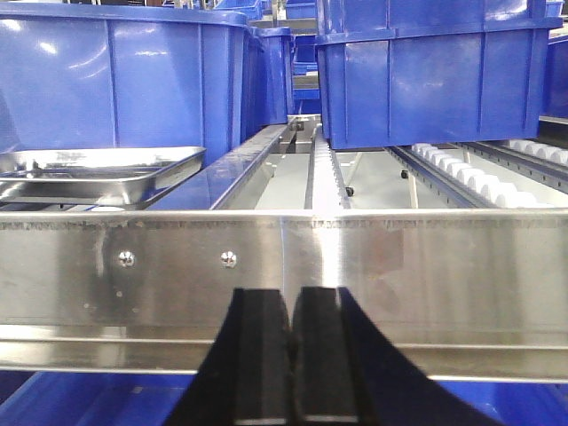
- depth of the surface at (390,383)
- ~0.074m
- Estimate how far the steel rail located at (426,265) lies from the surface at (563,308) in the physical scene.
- ~0.073m
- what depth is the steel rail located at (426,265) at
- ~0.233m
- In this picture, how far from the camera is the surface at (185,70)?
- ~0.502m
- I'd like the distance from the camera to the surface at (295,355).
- ~0.089m
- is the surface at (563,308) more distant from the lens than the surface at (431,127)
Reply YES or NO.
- NO
